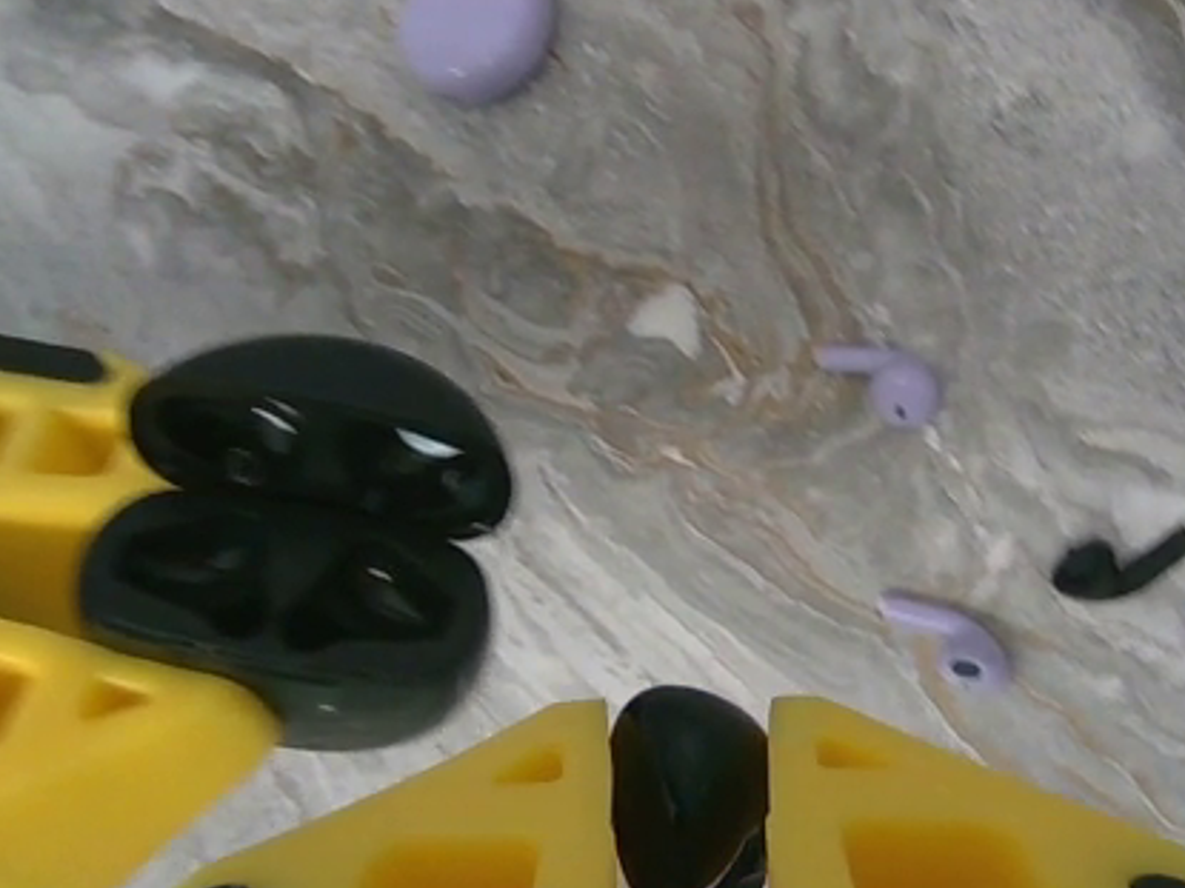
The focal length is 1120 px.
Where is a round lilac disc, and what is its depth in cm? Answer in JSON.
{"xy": [475, 24], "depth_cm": 33.1}
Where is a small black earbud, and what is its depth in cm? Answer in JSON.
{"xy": [681, 809], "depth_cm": 8.6}
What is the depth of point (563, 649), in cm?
29.0
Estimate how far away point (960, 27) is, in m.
0.295
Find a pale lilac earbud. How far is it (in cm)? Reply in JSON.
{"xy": [880, 381], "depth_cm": 26.7}
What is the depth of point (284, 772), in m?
0.310
